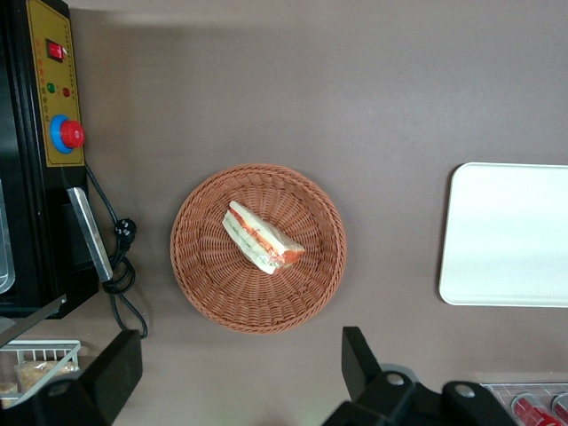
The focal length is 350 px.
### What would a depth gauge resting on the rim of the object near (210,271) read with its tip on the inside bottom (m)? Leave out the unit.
0.044

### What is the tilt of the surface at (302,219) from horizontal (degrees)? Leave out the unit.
3

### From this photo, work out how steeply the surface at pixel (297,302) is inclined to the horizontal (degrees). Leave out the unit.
48

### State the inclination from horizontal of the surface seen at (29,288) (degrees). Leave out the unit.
7

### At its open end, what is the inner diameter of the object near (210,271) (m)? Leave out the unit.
0.274

